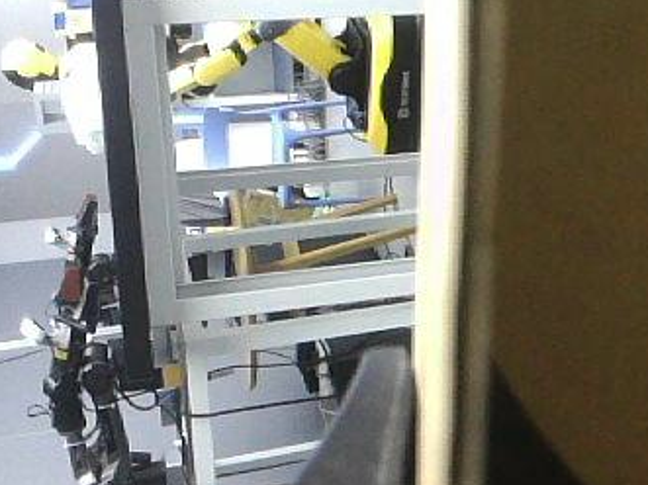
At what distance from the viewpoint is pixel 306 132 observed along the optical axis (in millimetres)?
5102

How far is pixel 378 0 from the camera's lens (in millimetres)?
1767

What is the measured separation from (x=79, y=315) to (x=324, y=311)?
500 millimetres

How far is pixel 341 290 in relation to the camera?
6.396 ft

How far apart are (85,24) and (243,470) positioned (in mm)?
1467

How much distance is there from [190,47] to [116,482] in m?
1.803

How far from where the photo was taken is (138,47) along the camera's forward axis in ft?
5.641

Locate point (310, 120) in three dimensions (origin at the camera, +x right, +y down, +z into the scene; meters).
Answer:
(-0.075, -0.665, 5.239)

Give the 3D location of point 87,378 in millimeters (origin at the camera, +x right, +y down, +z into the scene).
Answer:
(-490, 281, 2126)

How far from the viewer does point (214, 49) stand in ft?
11.556

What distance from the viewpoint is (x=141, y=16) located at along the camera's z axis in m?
1.709

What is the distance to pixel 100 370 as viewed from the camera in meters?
2.133

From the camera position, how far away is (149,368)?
1.946 metres

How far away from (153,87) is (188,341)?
1.777 ft

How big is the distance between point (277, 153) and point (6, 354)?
3.083 m

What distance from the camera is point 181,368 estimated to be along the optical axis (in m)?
2.125

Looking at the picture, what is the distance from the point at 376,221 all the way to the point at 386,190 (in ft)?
1.990

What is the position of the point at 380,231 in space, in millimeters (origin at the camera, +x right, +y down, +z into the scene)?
(195, -37, 3325)
